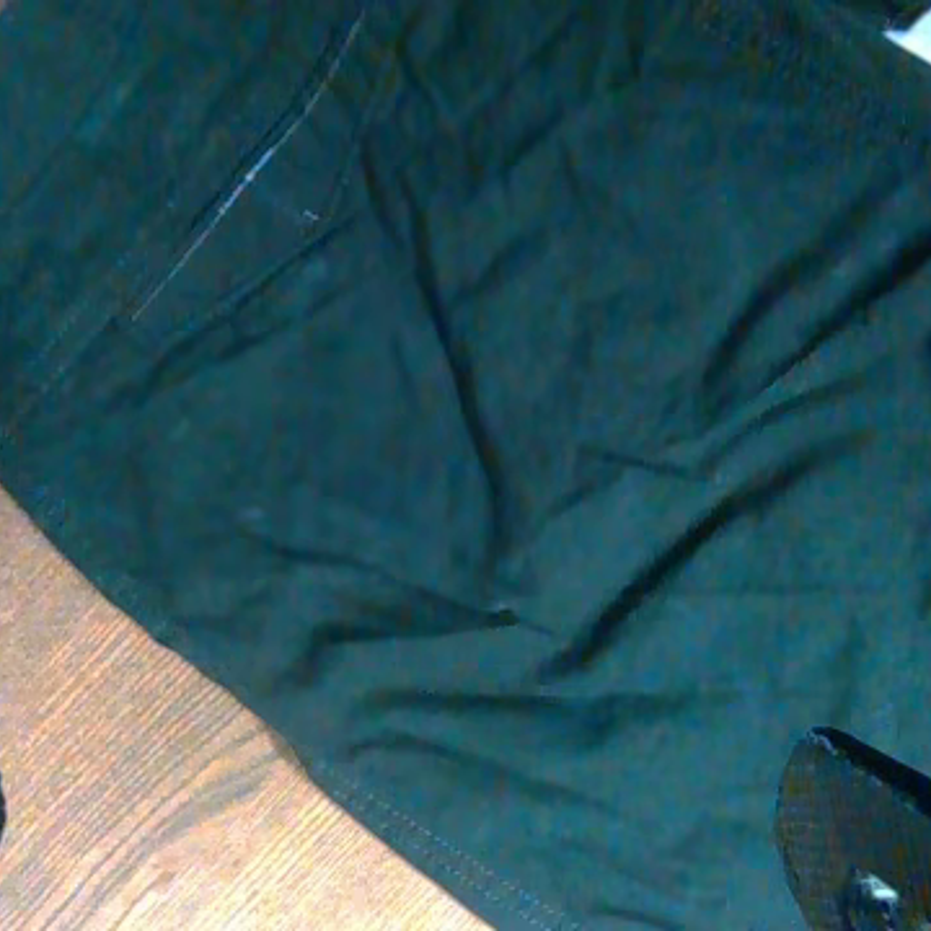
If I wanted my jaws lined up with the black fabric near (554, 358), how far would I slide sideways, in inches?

Just about 2.2 inches right.

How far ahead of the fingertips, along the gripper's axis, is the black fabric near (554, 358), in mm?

Roughly 211 millimetres ahead of the tips.

